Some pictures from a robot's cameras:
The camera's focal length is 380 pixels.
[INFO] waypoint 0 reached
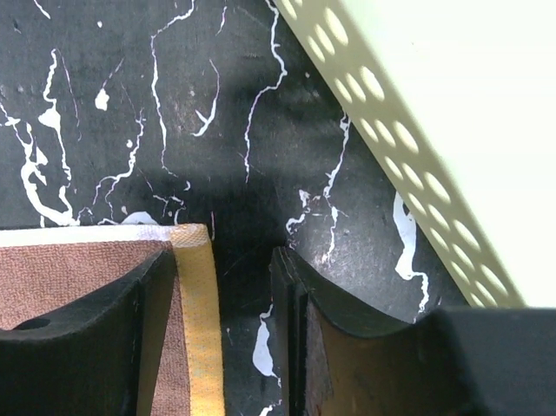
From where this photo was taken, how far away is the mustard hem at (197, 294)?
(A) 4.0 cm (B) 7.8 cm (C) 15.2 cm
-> C
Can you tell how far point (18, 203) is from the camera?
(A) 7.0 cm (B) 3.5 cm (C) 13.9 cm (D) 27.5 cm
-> C
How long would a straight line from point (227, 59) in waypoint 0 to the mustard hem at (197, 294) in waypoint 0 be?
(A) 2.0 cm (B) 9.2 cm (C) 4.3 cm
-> B
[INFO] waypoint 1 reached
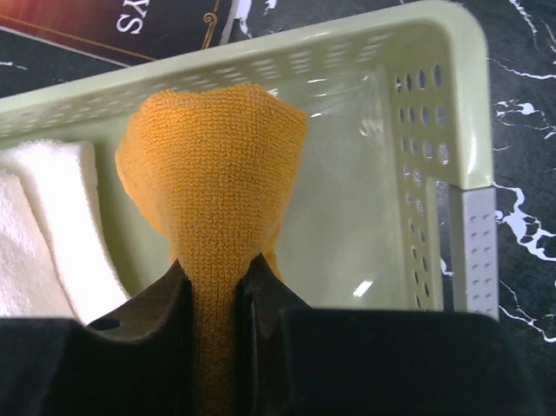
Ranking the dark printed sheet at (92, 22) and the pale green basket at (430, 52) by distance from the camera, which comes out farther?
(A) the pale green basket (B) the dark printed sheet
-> B
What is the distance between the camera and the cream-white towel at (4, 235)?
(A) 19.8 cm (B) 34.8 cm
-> A
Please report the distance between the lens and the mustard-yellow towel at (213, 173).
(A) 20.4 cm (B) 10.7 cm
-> B
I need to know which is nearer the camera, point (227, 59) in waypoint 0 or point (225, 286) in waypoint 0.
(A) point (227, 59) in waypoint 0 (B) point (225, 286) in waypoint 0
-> A
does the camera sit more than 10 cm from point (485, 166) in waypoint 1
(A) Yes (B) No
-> A
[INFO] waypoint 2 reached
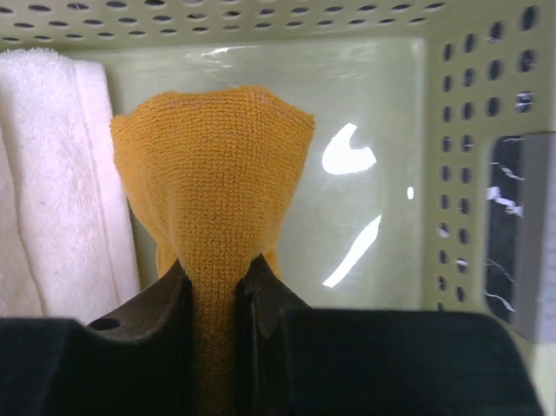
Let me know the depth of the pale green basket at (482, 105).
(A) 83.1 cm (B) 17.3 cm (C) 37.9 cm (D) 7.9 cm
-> B
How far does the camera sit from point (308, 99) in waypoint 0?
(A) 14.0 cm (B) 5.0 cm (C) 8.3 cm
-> A
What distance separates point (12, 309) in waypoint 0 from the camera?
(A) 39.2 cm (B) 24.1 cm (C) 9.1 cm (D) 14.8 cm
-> D
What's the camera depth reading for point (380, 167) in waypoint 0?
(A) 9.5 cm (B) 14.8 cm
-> B
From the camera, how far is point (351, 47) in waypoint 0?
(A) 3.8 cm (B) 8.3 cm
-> B
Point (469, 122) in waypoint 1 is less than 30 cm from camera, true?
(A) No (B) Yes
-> B
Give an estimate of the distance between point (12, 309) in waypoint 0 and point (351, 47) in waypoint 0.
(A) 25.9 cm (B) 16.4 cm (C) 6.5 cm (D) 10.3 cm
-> B
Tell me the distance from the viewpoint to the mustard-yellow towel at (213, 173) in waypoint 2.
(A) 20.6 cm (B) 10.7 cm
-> B
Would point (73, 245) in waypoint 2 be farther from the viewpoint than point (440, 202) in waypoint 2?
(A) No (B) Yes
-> A
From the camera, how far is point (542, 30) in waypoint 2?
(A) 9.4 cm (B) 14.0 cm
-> B
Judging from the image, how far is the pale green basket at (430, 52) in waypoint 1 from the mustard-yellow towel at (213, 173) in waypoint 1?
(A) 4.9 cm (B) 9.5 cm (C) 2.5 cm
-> B
